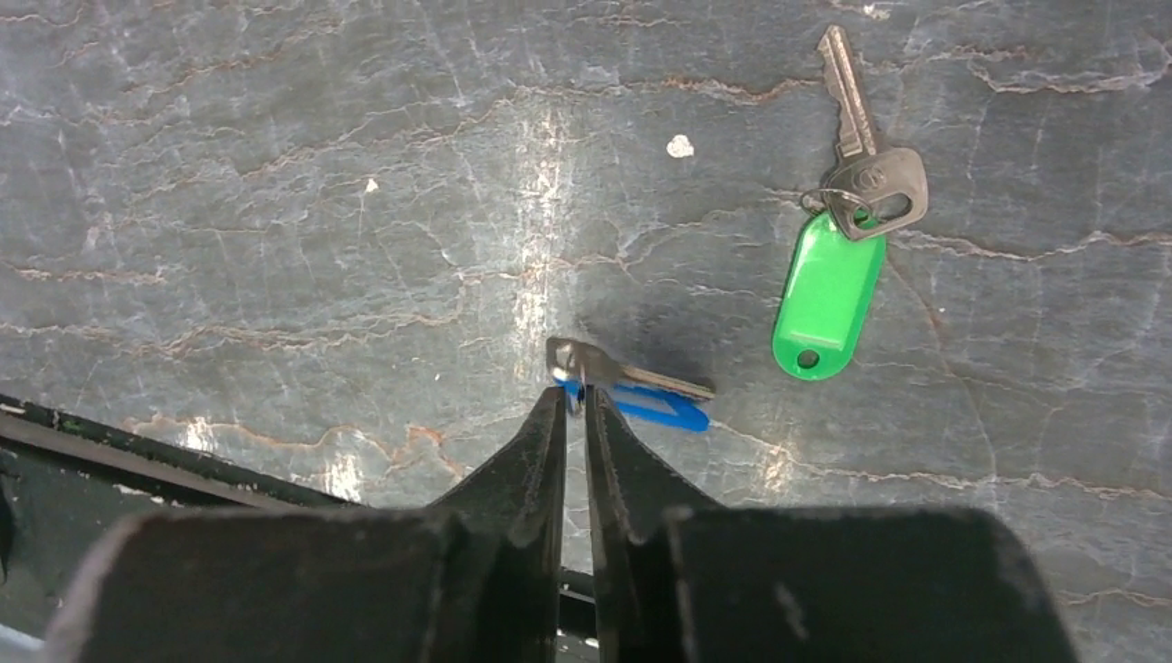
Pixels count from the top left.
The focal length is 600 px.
The blue-headed key seen at <653, 397> won't move. To reach it, does the green-headed key seen at <836, 265> go up or down in the image?
down

So the gripper opens to 4 cm. Is the green-headed key seen at <836, 265> narrow enough for it?
yes

Given that the green-headed key seen at <836, 265> won't move, must the blue-headed key seen at <653, 397> go left or right to reach it?
right

